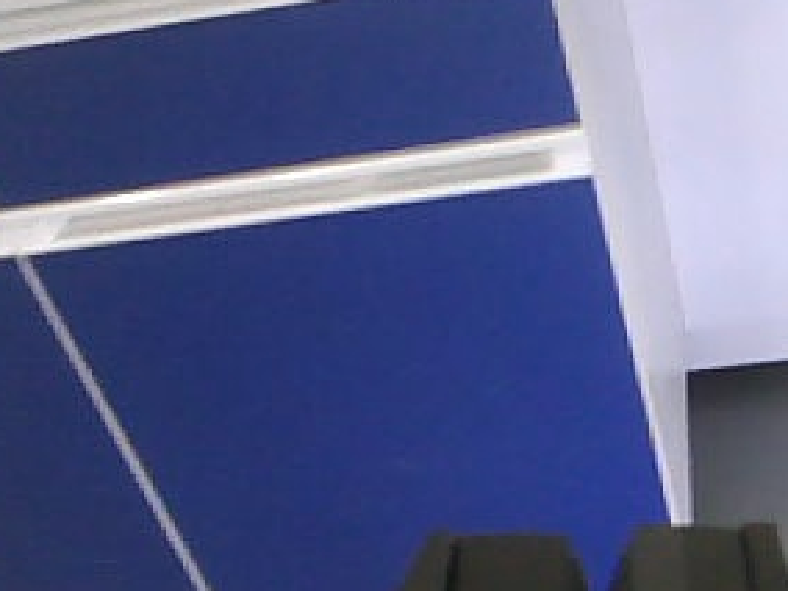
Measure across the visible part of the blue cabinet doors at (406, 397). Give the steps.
Actual size ≈ 38.4 cm
Opposite edges: (141, 460), (625, 346)
Apparent size = √((625 - 141)² + (460 - 346)²) = 497 px
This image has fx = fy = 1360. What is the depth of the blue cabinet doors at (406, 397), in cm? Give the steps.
Depth = focal length · actual size / apparent size = 1360 · 38.4 / 497 = 105.1 cm
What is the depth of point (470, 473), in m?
1.035
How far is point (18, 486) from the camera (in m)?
1.055
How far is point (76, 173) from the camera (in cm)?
87.6
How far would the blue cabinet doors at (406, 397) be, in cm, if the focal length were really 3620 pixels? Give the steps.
Depth = focal length · actual size / apparent size = 3620 · 38.4 / 497 = 279.7 cm
